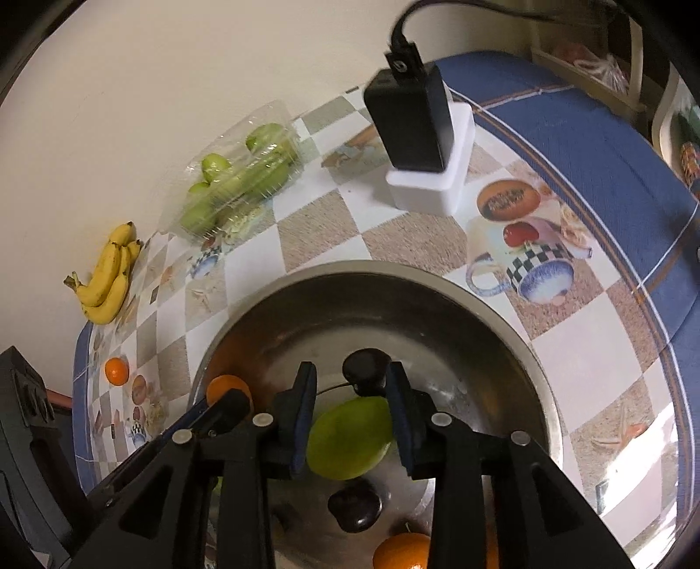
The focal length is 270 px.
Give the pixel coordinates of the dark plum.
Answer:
(366, 367)

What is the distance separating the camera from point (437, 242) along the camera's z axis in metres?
0.173

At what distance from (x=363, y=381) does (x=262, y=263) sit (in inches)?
5.72

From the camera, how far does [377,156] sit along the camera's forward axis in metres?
0.223

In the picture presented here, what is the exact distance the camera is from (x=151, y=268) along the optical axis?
0.340 m

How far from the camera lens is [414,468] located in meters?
0.063

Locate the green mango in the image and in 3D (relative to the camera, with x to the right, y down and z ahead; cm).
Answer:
[348, 440], at (0.0, 6.6, 11.5)

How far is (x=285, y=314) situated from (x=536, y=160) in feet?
0.772

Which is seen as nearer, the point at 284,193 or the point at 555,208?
the point at 555,208

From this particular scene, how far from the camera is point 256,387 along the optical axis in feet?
0.574

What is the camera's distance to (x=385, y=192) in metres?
0.205

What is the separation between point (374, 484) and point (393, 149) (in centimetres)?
20.5

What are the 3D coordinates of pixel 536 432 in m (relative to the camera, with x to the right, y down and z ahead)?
(0.086, 0.060, 0.090)

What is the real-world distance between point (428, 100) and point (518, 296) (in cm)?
12.2

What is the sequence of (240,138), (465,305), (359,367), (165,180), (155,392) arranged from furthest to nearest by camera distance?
(165,180), (240,138), (155,392), (359,367), (465,305)

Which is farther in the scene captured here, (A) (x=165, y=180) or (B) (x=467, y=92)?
(A) (x=165, y=180)

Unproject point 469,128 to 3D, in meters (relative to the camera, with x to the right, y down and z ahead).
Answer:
(0.100, -0.142, 0.171)

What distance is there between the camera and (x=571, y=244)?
0.131 meters

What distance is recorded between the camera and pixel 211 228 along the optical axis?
27.5 cm
